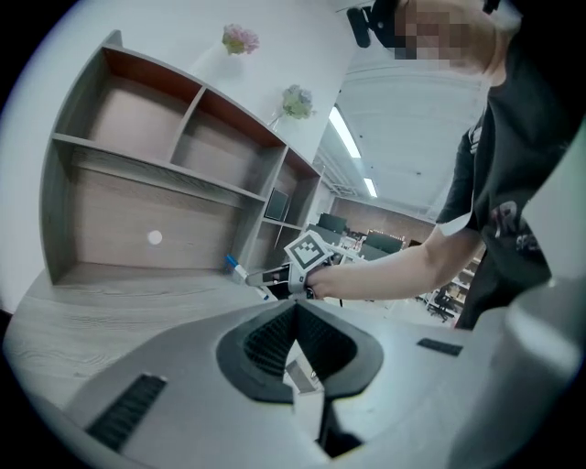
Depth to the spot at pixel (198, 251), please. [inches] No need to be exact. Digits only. 16
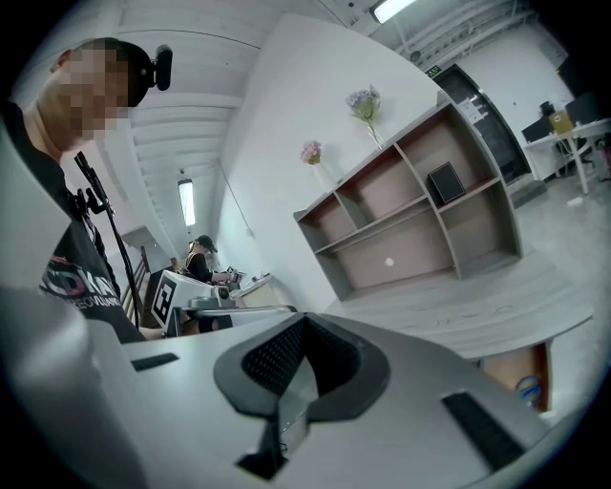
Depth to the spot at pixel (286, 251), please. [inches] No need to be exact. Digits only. 45
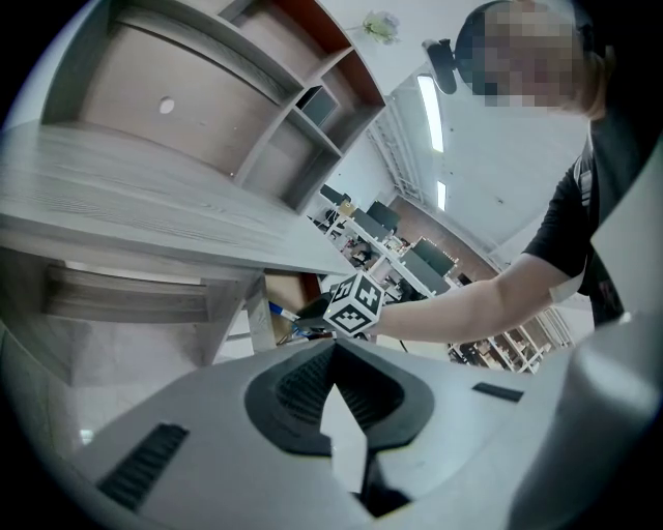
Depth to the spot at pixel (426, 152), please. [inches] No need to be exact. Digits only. 80
